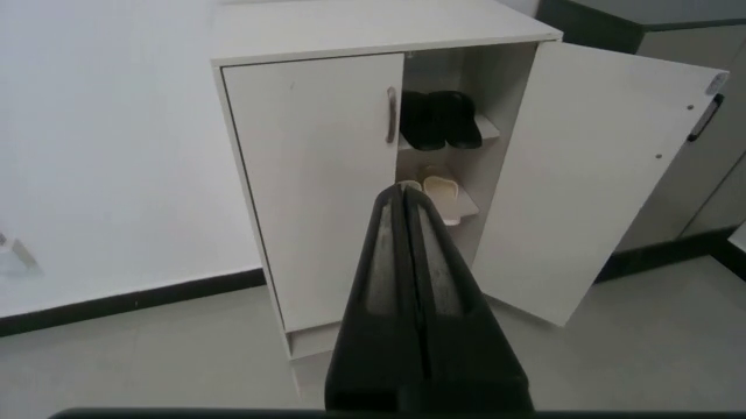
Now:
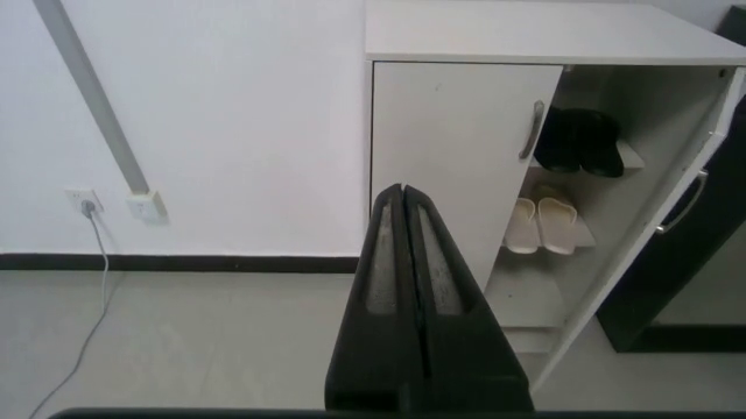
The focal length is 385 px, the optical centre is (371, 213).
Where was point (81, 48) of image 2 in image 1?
out of view
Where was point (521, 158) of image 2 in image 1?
[388, 143]
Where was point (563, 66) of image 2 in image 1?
[404, 54]
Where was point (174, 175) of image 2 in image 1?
[35, 217]
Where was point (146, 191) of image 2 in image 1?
[2, 241]
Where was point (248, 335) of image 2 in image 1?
[161, 373]
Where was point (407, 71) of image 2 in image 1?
[256, 74]
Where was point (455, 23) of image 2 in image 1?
[302, 23]
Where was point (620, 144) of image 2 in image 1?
[479, 119]
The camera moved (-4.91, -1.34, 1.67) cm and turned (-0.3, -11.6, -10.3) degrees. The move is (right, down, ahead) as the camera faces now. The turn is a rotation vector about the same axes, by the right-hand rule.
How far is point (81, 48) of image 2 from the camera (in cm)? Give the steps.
Match in image 1: out of view, so can't triangulate
Depth by eye ≈ 62.6 cm
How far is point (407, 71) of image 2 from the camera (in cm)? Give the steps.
Match in image 1: (256, 74)
Lens distortion: small
Without the rotation = (256, 74) rotated by (0.3, 11.6, 10.3) degrees = (362, 65)
Shift in x = 362 - 407 = -45 px
Pixels from centre = 362 - 371 = -9 px
Depth = (focal length · move right - pixels from centre · move ahead) / shift = (385 · (-4.91) - (-9) · 1.67) / (-45) = (-1890.35 - (-15.03)) / (-45) = -1875.32 / (-45) = 41.7 cm
